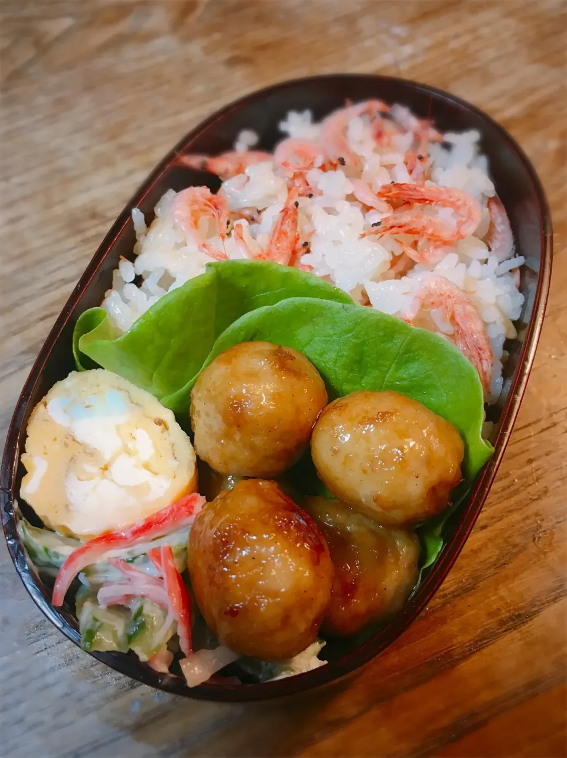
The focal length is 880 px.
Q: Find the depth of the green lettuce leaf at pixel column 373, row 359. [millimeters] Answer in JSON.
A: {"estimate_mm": 203}
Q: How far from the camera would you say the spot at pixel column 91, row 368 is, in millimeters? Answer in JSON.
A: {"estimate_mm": 220}
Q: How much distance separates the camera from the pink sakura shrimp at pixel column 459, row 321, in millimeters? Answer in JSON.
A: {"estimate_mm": 223}
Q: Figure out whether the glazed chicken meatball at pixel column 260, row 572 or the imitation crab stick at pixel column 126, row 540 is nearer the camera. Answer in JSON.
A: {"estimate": "glazed chicken meatball"}
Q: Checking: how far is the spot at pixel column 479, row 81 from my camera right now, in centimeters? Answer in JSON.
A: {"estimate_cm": 29.1}
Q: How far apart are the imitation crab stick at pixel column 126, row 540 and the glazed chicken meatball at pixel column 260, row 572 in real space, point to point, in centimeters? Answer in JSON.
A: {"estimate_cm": 4.0}
